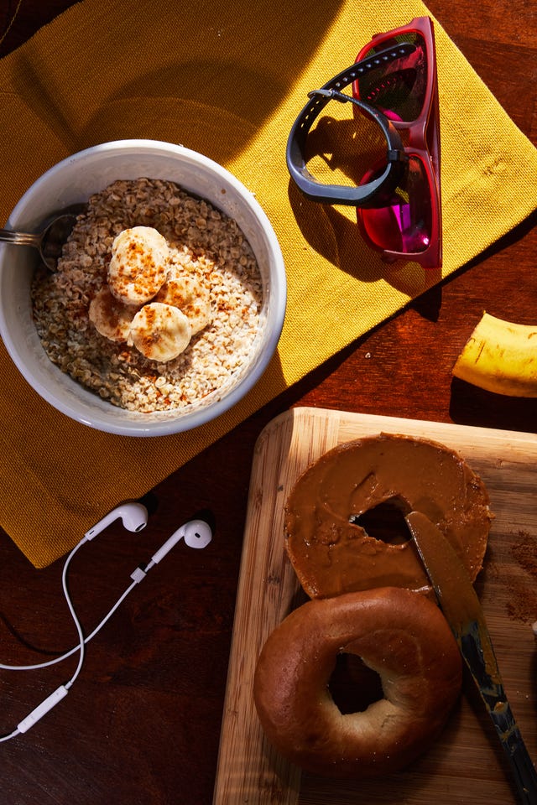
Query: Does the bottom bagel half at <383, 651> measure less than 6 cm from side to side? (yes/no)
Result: no
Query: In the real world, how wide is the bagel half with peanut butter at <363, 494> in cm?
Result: about 10.9 cm
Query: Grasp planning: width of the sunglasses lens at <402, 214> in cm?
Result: about 5.4 cm
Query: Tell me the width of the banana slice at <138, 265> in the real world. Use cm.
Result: about 2.9 cm
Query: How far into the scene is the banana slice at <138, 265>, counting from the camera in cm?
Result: about 51.5 cm
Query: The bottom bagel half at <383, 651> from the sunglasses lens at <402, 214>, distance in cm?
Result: about 23.8 cm
